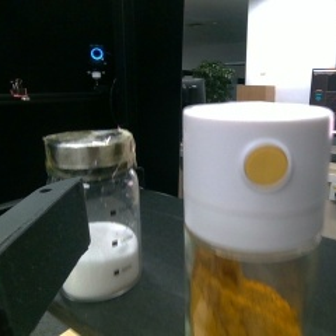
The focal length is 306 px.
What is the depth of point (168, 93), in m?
1.765
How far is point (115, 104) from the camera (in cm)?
167.7
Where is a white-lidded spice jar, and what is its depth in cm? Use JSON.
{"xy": [258, 216], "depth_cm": 11.4}
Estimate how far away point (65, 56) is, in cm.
141.2
